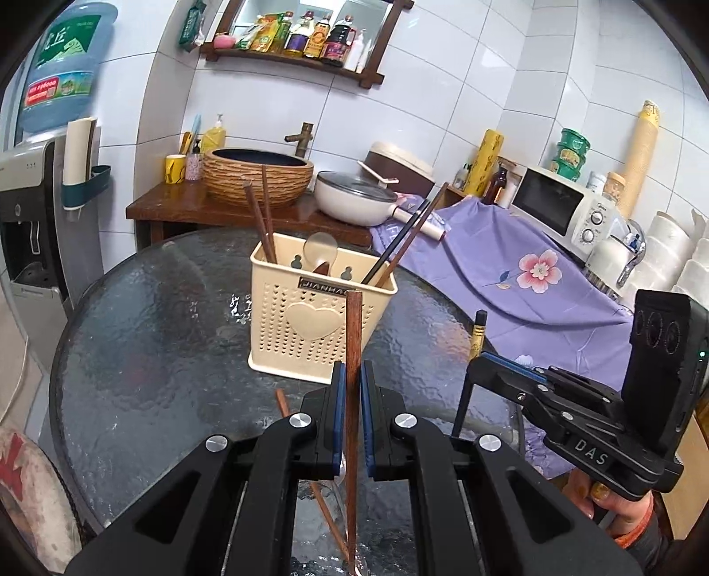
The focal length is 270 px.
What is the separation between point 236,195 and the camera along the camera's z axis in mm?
704

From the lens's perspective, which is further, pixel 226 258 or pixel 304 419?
pixel 226 258

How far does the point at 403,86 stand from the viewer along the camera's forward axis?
0.932m

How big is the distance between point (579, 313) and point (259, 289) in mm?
816

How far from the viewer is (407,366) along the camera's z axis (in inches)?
16.27

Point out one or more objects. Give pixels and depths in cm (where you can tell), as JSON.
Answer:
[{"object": "cream perforated utensil holder", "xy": [310, 319], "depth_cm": 27.3}, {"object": "round glass table", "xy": [146, 337]}, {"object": "water dispenser", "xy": [31, 213]}, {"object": "brown wooden chopstick", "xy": [353, 337], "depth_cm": 11.7}, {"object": "woven basin", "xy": [257, 177]}, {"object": "microwave", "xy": [563, 204], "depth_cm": 73.7}]

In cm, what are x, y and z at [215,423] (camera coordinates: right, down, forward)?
(-15.0, 13.5, 24.4)

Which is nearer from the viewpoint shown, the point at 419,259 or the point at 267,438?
the point at 267,438

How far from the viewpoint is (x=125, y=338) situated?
0.273 m

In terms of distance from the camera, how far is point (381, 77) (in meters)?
0.860

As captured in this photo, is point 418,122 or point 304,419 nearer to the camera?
point 304,419

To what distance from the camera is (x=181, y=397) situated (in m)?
0.250

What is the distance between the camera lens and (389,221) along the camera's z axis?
88.7 centimetres

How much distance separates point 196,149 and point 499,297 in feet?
4.007

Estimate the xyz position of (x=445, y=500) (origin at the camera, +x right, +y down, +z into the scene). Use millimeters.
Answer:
(21, 46, 46)

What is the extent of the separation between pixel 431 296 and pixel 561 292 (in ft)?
1.485

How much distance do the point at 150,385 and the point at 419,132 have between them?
1.341 metres

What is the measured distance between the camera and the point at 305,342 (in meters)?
0.296
